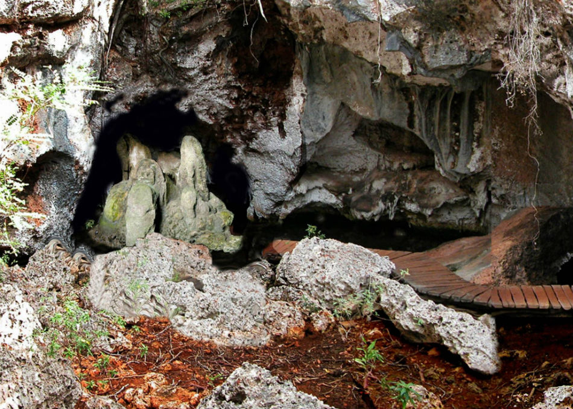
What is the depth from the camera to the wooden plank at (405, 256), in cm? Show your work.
Edges: (389, 255), (421, 255)
Physical size parallel to the image plane ≈ 34.7 cm
Size in pixels = 421 − 389 = 32 px
Focal length ≈ 620 px
Distance = focal length × physical size ÷ size in pixels = 620 × 34.7 ÷ 32 = 672.3 cm
